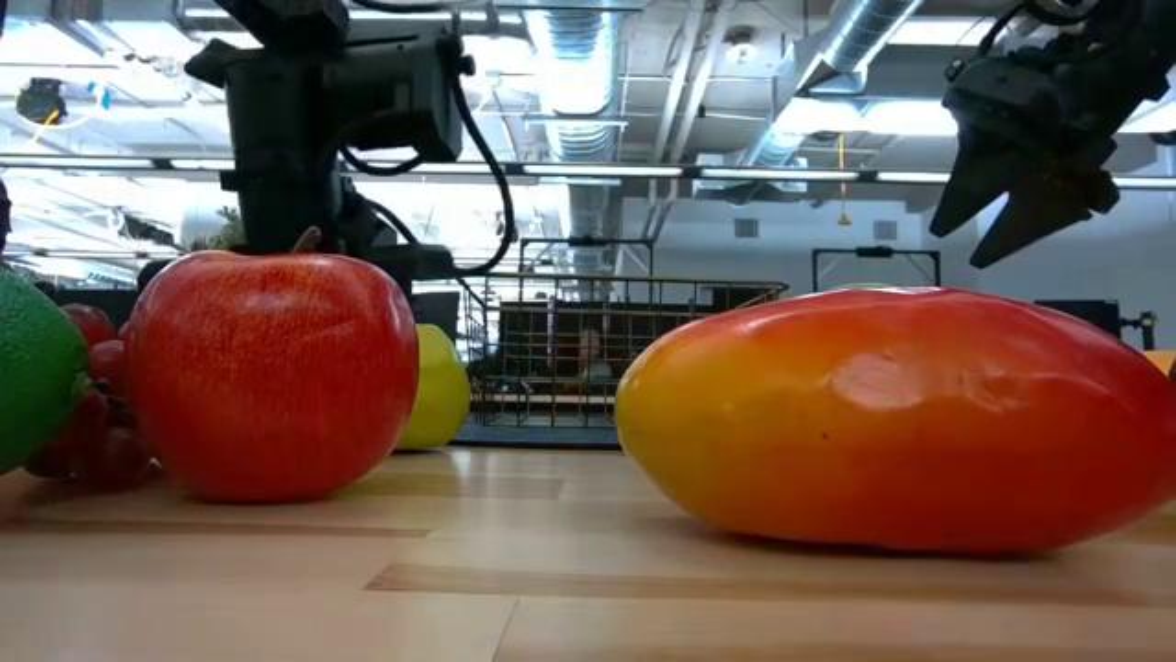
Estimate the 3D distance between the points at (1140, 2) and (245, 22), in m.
0.528
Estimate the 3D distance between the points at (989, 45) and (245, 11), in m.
0.468
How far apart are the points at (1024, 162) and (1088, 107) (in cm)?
6.2
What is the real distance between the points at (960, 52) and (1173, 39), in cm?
11.0
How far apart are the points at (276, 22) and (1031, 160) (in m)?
0.452
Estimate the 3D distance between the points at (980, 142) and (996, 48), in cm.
7.4
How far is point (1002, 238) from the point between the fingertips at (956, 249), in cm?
4.8
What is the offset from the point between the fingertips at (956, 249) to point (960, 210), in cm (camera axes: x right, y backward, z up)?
-2.3, 4.2, 2.0
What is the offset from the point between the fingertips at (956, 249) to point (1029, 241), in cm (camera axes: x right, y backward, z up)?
5.7, -0.6, 0.6
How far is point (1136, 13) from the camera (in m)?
0.359
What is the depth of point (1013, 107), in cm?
34.0
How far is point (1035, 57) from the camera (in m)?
0.397
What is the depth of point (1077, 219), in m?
0.431
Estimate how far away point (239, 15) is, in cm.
33.6
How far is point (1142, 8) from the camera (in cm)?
35.8
